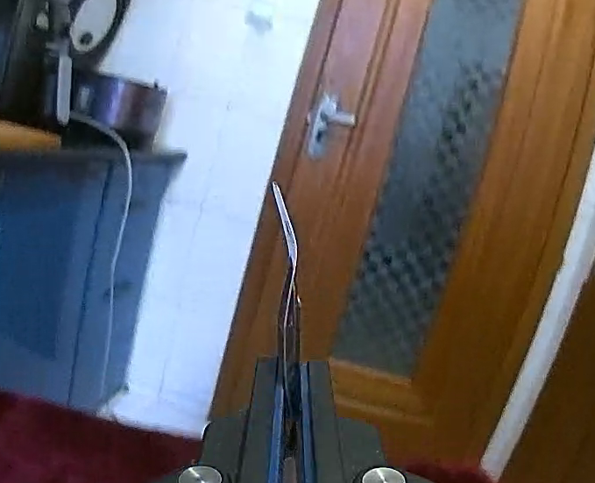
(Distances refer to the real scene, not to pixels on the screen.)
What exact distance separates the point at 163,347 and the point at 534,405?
111.8cm

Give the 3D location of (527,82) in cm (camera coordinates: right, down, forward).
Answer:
(64.2, -44.1, 137.3)

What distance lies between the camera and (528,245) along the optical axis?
1.439m

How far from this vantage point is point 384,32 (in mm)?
1392

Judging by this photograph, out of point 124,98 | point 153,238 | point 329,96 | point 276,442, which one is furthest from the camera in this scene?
point 153,238

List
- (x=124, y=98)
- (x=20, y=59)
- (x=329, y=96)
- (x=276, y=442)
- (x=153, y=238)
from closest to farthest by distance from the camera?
(x=276, y=442)
(x=20, y=59)
(x=124, y=98)
(x=329, y=96)
(x=153, y=238)

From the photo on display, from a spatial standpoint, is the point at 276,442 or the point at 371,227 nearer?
the point at 276,442

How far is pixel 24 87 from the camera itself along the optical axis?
3.254 ft

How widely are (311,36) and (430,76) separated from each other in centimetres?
34.6

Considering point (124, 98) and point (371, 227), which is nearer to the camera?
point (124, 98)

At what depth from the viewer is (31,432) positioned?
1.414 ft

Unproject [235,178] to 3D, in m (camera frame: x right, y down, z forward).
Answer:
(-0.177, -0.179, 1.526)

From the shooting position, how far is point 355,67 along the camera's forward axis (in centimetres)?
141.6

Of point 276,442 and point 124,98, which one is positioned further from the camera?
point 124,98

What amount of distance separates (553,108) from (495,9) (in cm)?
32.4

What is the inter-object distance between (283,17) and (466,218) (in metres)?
0.763

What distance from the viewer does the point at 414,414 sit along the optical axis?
1.545m

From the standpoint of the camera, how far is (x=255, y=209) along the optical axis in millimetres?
1532

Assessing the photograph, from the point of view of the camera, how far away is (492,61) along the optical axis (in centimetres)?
138.0

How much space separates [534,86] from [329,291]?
823mm

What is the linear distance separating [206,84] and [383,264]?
716 millimetres

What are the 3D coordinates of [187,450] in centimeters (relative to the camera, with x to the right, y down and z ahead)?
(-10.8, 20.4, 49.5)

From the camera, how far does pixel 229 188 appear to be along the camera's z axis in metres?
1.532
